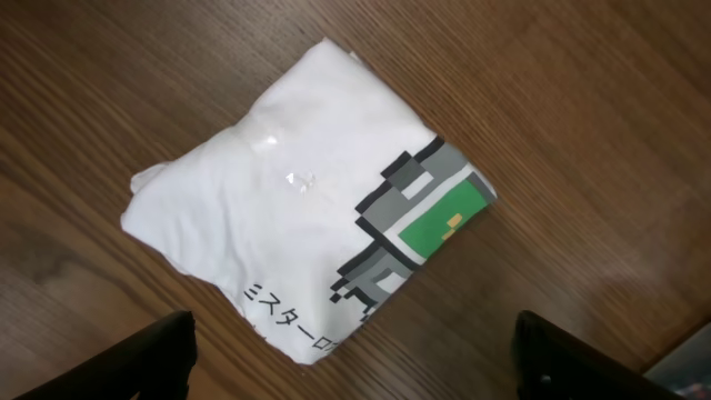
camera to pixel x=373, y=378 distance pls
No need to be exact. 11 inches.
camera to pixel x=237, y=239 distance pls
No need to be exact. 8 inches.
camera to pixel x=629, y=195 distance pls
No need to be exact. 10 inches.
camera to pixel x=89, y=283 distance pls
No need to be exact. 11 inches.
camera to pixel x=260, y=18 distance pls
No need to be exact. 9 inches.
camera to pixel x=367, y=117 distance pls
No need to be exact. 8 inches.
